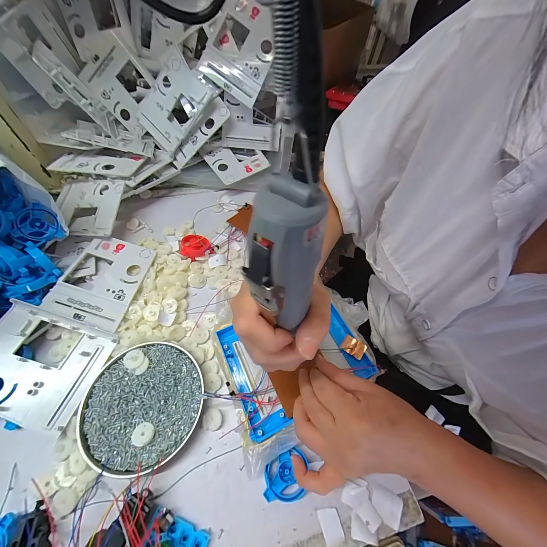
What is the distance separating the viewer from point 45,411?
0.903 ft

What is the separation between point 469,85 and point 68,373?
0.51 meters

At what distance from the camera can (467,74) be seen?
195 mm

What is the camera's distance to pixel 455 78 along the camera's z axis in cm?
20.0

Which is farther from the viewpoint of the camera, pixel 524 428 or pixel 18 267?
pixel 18 267

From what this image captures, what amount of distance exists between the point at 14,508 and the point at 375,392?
0.38 metres

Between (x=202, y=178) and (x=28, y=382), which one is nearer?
(x=28, y=382)

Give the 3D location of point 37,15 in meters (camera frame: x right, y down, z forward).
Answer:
(-0.406, -0.443, 0.411)

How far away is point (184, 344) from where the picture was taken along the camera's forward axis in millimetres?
338

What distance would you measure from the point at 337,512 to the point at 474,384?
19.7cm

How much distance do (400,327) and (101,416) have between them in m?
0.40

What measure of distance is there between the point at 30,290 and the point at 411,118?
0.51 m

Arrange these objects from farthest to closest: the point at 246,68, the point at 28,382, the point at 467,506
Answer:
1. the point at 246,68
2. the point at 28,382
3. the point at 467,506

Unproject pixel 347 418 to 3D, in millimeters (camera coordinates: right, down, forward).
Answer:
(63, 124, 204)

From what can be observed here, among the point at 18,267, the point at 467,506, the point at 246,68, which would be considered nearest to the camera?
the point at 467,506

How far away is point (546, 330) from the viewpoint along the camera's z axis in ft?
0.59

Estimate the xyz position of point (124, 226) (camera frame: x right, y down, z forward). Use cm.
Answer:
(-28.1, -8.9, 45.1)

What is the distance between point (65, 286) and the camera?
0.35 m

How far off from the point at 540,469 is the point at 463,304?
0.17m

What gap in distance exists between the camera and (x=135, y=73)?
0.49 metres

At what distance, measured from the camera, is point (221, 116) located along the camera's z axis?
47.4 cm

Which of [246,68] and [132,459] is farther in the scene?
[246,68]

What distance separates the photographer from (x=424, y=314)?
0.869 feet
